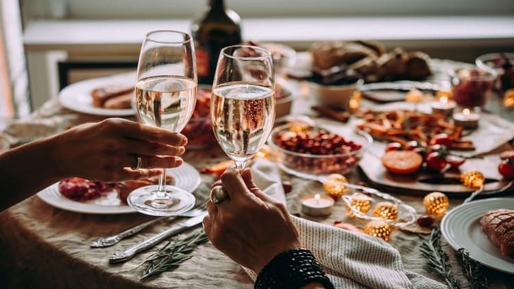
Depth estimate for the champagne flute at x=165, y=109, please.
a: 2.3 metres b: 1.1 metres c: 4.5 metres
b
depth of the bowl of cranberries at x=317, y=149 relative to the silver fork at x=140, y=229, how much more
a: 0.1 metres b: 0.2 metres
b
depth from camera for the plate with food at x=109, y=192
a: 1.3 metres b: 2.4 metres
a
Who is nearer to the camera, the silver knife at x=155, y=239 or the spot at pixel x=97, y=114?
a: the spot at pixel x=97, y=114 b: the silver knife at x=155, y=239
b
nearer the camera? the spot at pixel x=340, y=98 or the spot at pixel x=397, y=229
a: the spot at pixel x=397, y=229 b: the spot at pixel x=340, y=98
a
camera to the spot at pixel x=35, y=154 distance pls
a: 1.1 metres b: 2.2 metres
a
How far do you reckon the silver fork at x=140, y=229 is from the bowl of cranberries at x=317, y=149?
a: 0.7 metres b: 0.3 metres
b
